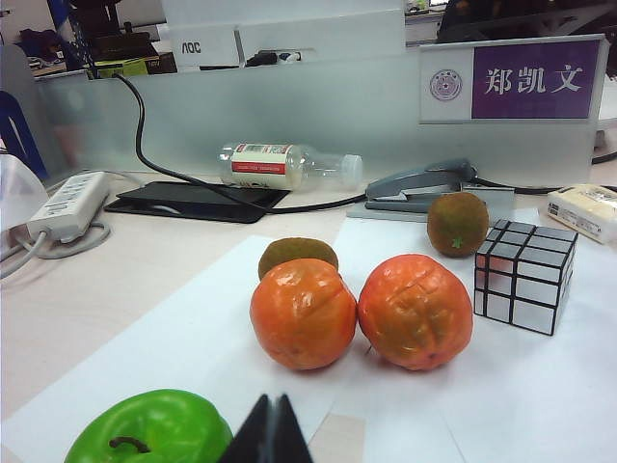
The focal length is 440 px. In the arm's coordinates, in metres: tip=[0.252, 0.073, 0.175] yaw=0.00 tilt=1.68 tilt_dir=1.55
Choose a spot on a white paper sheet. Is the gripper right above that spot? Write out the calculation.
White paper sheet: at (194, 342)
Going straight down, the gripper lands: below the image
Gap right in the image ≈ -0.114 m
Gap up in the image ≈ 0.216 m
Image right, in the arm's axes = (cos(yaw), sin(yaw)) = (cos(0.00), sin(0.00)) = (1.000, 0.000)
Image up, in the arm's axes = (-sin(yaw), cos(yaw)) = (0.000, 1.000)
Move = gap right * image right + gap up * image up = -0.114 * (1.000, 0.000) + 0.216 * (0.000, 1.000) = (-0.114, 0.216) m
New position = tip + move = (0.252, 0.073) + (-0.114, 0.216) = (0.138, 0.289) m
Length of the move = sqrt((-0.114)^2 + 0.216^2) = 0.244 m
Lined up (within 0.02 m)? 0.244 >= 0.02, so no
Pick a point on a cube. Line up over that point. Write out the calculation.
Cube: at (523, 259)
Going straight down, the gripper lands: below the image
Gap right in the image ≈ 0.140 m
Gap up in the image ≈ 0.199 m
Image right, in the arm's axes = (cos(yaw), sin(yaw)) = (cos(0.00), sin(0.00)) = (1.000, 0.000)
Image up, in the arm's axes = (-sin(yaw), cos(yaw)) = (0.000, 1.000)
Move = gap right * image right + gap up * image up = 0.140 * (1.000, 0.000) + 0.199 * (0.000, 1.000) = (0.140, 0.199) m
New position = tip + move = (0.252, 0.073) + (0.140, 0.199) = (0.392, 0.272) m
Length of the move = sqrt(0.140^2 + 0.199^2) = 0.243 m
Lined up before moving (within 0.02 m)? 0.243 >= 0.02, so no
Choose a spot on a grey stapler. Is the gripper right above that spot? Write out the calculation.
Grey stapler: at (410, 190)
Going straight down, the gripper lands: below the image
Gap right in the image ≈ 0.099 m
Gap up in the image ≈ 0.409 m
Image right, in the arm's axes = (cos(yaw), sin(yaw)) = (cos(0.00), sin(0.00)) = (1.000, 0.000)
Image up, in the arm's axes = (-sin(yaw), cos(yaw)) = (0.000, 1.000)
Move = gap right * image right + gap up * image up = 0.099 * (1.000, 0.000) + 0.409 * (0.000, 1.000) = (0.099, 0.409) m
New position = tip + move = (0.252, 0.073) + (0.099, 0.409) = (0.351, 0.482) m
Length of the move = sqrt(0.099^2 + 0.409^2) = 0.421 m
Lined up (within 0.02 m)? 0.421 >= 0.02, so no
